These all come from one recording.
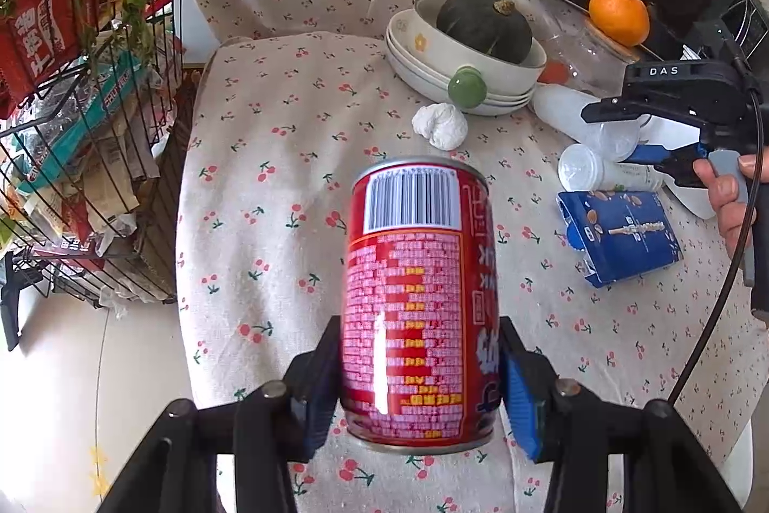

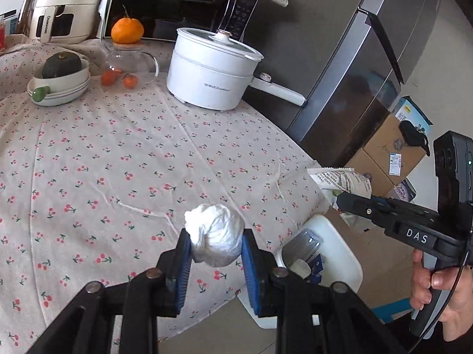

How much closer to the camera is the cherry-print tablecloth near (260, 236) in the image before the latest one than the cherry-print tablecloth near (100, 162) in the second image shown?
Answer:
9.8 cm
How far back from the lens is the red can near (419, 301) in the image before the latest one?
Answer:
Roughly 7.6 cm
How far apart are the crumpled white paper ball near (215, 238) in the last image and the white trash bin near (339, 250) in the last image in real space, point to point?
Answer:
Roughly 47.2 cm
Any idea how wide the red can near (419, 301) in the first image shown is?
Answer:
Roughly 4.1 cm
